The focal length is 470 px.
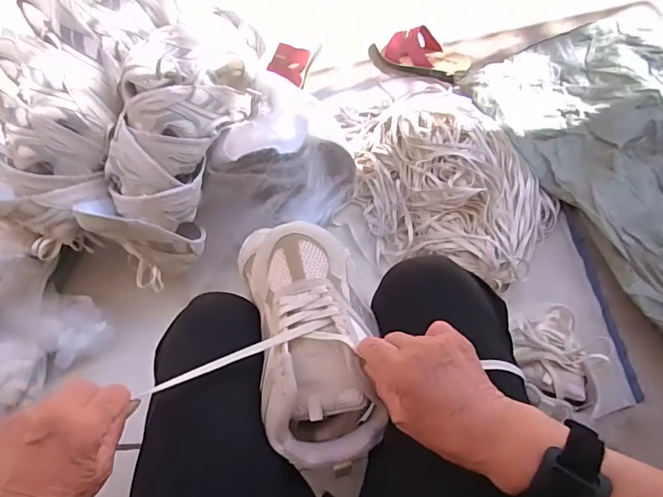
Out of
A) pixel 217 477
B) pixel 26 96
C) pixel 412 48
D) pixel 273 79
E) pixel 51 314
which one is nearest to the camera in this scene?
pixel 217 477

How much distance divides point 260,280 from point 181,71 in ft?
1.39

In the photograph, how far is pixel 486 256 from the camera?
773 millimetres

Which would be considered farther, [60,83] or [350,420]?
[60,83]

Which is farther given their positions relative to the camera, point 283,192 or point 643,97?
point 643,97

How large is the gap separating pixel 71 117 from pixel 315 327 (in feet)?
1.80

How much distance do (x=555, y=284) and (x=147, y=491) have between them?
788 millimetres

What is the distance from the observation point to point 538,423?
29.6 centimetres

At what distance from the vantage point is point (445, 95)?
1.01m

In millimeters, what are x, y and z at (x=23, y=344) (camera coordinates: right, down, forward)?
(-504, 157, 764)

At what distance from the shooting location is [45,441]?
0.30 meters

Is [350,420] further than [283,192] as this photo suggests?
No

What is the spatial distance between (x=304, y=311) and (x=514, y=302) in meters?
0.62

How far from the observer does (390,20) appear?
1.15m

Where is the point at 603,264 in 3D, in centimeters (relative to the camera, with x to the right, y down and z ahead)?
(50.4, 3.0, 86.6)

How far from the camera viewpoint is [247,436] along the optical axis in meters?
0.41

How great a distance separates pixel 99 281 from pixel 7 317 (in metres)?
0.15

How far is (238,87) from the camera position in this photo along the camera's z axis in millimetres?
781

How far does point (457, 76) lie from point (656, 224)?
1.676ft

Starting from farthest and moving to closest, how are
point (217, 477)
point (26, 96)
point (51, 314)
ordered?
point (51, 314) → point (26, 96) → point (217, 477)

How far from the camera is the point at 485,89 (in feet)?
3.37

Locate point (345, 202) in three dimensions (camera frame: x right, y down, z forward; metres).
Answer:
(0.029, -0.093, 0.951)

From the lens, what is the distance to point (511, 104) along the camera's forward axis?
41.31 inches
